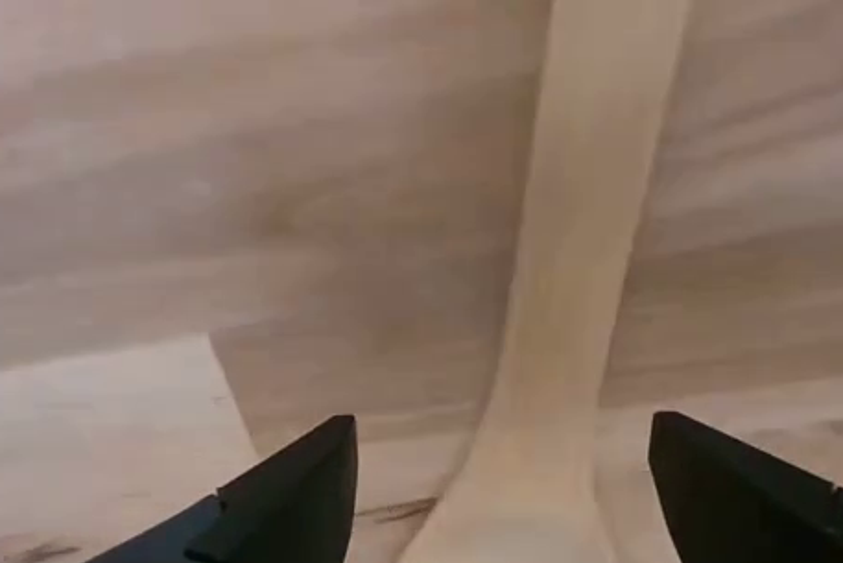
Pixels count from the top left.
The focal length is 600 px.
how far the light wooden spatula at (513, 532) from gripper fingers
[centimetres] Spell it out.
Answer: four centimetres
